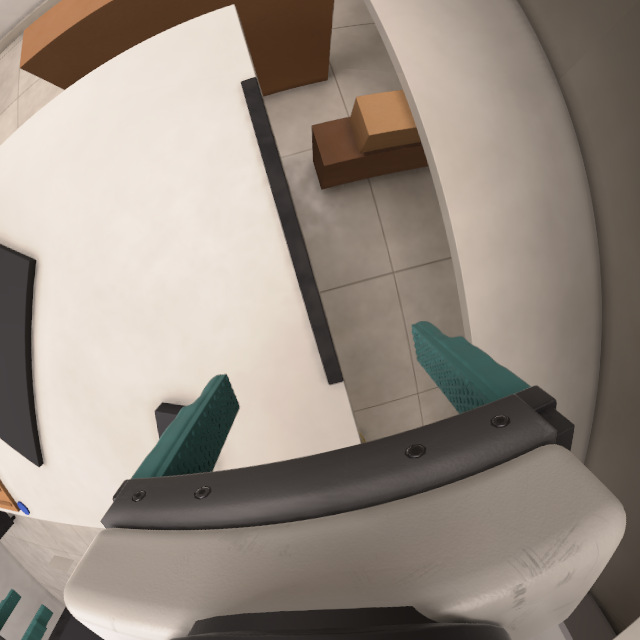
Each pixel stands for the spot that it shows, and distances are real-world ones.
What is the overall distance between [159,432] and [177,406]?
0.048 meters

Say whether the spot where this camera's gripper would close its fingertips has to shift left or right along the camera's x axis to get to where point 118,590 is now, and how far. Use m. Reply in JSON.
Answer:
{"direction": "left", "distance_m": 0.039}

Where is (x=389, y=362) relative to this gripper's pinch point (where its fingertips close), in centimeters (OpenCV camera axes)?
(26.3, 13.4, 101.0)

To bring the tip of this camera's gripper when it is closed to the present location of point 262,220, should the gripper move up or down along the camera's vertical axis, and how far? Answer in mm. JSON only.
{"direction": "up", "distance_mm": 144}

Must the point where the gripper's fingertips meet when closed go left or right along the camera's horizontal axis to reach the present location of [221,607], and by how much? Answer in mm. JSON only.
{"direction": "left", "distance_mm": 17}

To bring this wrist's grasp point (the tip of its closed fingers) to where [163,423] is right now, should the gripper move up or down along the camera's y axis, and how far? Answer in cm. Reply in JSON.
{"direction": "down", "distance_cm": 11.5}

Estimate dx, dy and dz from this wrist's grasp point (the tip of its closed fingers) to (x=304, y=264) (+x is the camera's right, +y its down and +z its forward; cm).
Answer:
(-1.9, -9.2, 17.9)

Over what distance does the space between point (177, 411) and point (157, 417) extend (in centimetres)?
3.2

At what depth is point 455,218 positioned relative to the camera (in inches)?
19.90

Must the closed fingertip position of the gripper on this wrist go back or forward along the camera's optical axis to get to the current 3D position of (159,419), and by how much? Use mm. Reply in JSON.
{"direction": "forward", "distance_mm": 205}

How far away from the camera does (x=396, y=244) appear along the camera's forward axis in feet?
3.565

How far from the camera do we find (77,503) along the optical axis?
481 millimetres

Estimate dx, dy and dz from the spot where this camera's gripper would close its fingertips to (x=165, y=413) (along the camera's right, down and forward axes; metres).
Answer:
(-0.210, 0.098, 0.203)

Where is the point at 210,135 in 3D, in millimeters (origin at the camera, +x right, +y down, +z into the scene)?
(-133, -224, 329)

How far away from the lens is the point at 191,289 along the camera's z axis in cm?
37.5

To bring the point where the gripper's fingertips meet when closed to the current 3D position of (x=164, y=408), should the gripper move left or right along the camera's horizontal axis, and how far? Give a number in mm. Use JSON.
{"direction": "left", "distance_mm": 216}

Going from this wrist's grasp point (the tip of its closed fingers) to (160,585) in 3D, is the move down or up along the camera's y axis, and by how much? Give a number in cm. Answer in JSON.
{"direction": "down", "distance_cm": 1.9}

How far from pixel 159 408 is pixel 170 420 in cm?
2.4

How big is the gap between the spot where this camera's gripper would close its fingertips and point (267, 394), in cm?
24.7

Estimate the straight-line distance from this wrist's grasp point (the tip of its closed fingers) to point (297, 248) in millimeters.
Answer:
207
